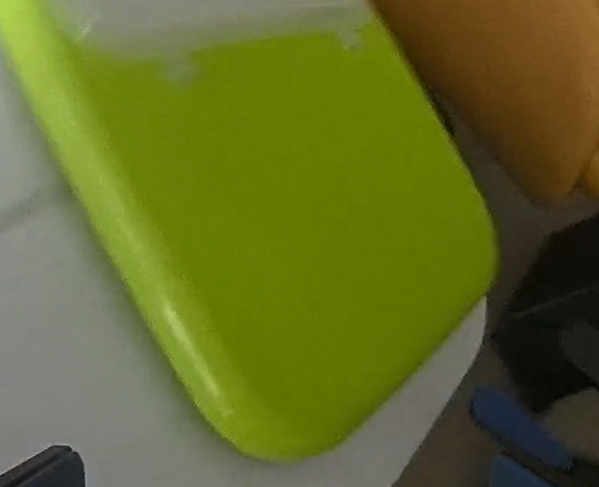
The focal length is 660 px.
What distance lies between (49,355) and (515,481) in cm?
12.0

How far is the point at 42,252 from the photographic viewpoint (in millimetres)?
175

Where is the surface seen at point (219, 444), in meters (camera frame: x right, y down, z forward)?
(-0.024, 0.060, 0.191)

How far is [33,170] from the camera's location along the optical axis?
0.601 ft

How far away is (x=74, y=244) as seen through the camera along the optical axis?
0.183 m

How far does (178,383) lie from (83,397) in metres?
0.032

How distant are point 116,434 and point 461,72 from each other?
0.577 meters

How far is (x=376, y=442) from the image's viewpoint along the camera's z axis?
9.34 inches

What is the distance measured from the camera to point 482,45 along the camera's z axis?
62.0 centimetres

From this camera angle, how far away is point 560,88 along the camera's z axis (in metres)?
0.575

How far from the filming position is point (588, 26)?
0.523m

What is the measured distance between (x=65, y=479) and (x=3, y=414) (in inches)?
1.85

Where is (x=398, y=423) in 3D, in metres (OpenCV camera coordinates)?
(0.040, 0.071, 0.251)

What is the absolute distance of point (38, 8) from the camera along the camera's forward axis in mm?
189

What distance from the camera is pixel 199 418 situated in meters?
0.190

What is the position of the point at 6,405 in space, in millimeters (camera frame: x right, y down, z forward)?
(-74, 40, 151)

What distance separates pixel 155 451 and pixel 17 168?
0.300ft
